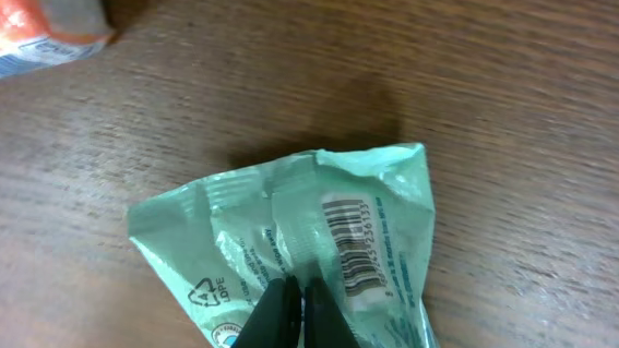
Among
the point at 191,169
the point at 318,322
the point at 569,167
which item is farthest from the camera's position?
the point at 191,169

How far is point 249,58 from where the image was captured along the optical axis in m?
0.094

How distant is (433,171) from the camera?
9.7cm

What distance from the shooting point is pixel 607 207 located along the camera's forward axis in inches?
3.65

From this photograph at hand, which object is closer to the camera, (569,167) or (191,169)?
(569,167)

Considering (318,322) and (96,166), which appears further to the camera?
(96,166)

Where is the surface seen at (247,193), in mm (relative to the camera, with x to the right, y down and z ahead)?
(-16, 5, 92)

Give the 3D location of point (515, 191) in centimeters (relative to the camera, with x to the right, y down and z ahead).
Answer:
(5.4, 0.5, 9.5)

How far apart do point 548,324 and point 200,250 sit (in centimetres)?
10.6

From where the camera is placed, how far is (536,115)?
87 millimetres

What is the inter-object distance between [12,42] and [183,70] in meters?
0.039

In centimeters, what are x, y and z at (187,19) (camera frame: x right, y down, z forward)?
(-3.3, -4.1, 9.2)

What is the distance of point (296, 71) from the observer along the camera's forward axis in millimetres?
93

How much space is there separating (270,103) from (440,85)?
0.145 feet

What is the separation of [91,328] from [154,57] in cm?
13.4

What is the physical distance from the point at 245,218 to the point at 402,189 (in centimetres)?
4.1

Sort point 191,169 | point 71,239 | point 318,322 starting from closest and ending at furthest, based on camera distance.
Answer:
point 318,322 → point 191,169 → point 71,239

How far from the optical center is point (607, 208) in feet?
0.305

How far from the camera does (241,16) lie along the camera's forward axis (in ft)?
0.293

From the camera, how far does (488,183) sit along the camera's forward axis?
9.6 centimetres

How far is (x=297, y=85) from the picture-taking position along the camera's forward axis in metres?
0.094

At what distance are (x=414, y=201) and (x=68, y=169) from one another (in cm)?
11.7

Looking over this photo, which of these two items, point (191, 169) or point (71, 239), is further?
point (71, 239)
